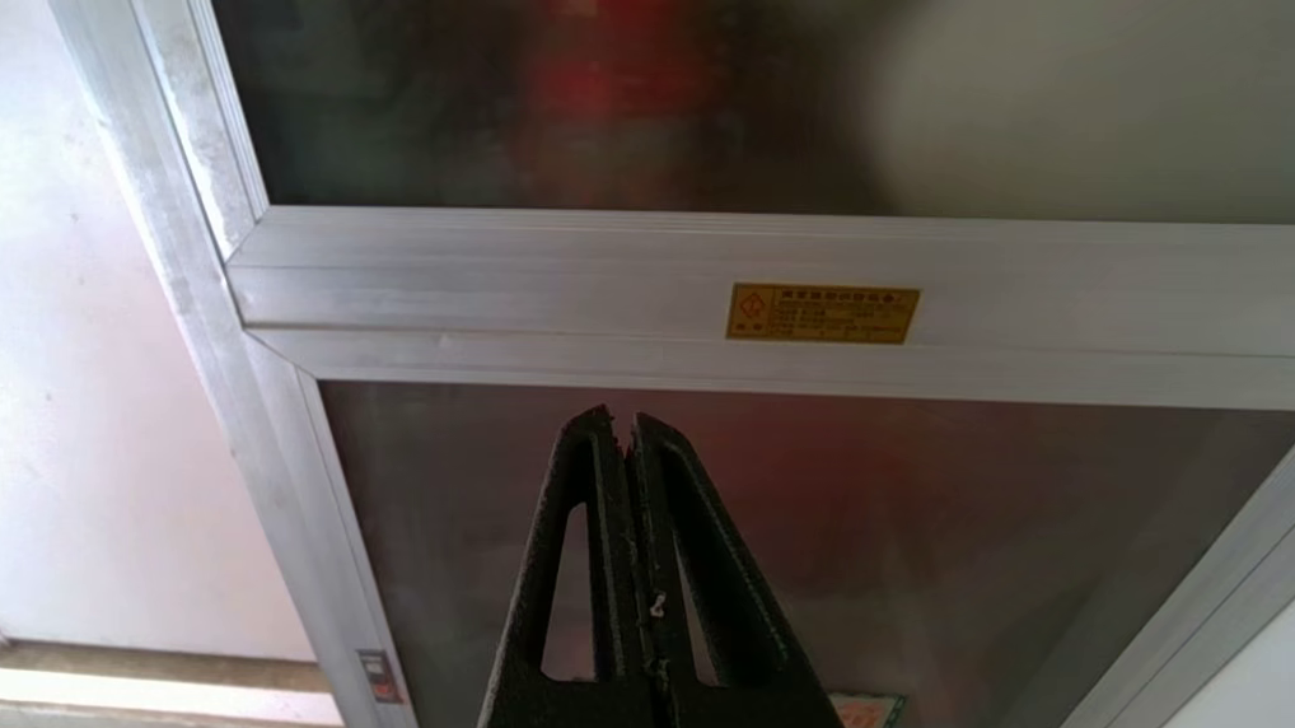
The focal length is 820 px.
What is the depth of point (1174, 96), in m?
0.320
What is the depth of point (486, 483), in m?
0.513
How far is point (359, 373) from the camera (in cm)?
45.8
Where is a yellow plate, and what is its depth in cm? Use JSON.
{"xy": [823, 312], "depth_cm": 39.4}
